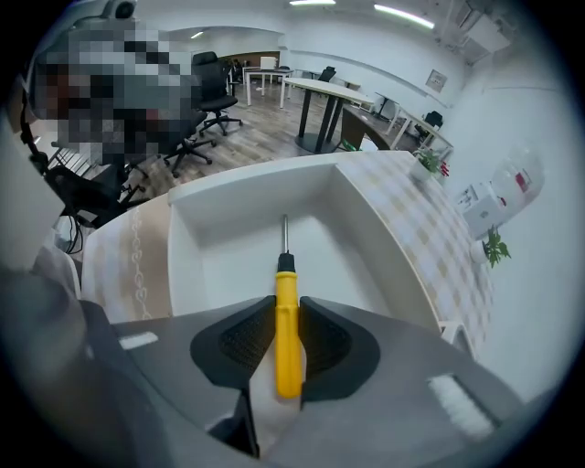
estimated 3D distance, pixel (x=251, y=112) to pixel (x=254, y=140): 1.2 metres
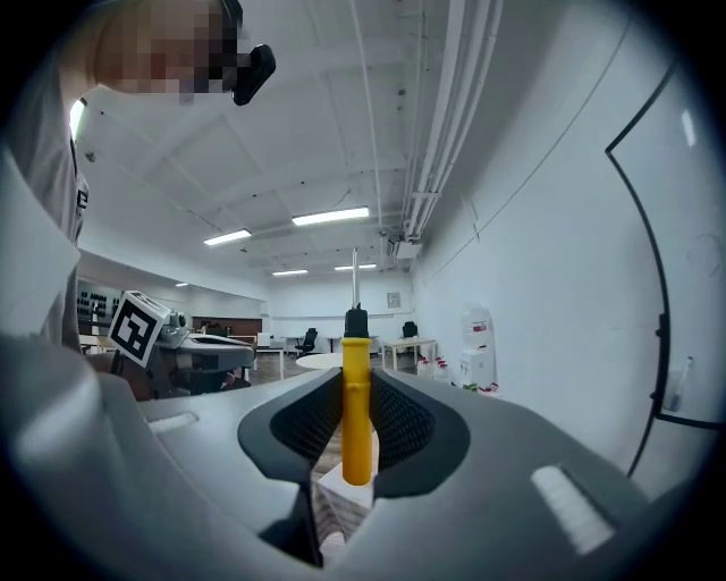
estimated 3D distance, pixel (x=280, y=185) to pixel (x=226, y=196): 1.2 metres
